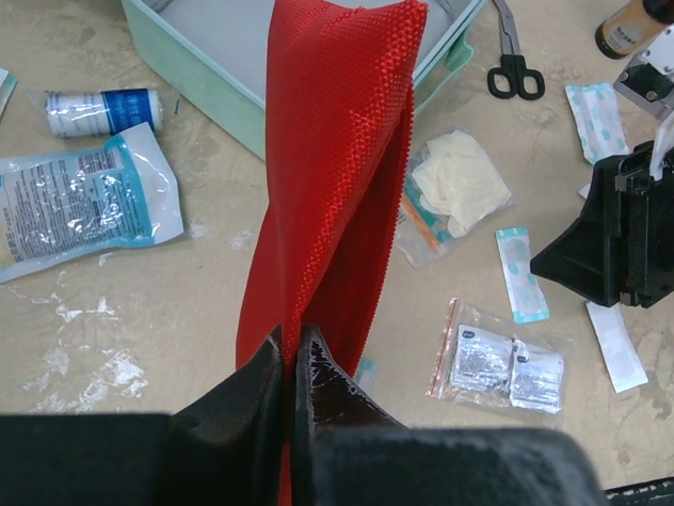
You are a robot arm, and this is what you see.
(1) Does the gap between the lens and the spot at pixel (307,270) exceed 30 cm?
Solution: no
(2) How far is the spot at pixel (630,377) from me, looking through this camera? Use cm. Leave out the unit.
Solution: 43.6
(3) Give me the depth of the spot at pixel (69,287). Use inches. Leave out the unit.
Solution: 13.4
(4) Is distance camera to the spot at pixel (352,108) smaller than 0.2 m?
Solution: yes
